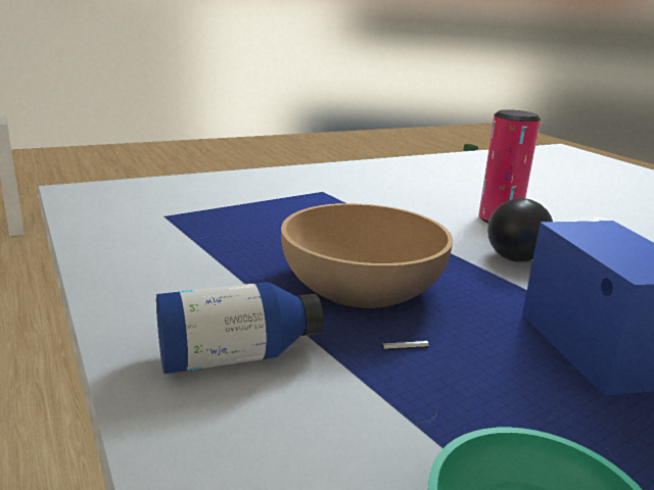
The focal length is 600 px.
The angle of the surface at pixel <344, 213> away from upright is 5°.
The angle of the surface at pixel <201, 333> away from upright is 24°.
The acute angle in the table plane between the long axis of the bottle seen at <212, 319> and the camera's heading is 69°.
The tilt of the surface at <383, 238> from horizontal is 60°.
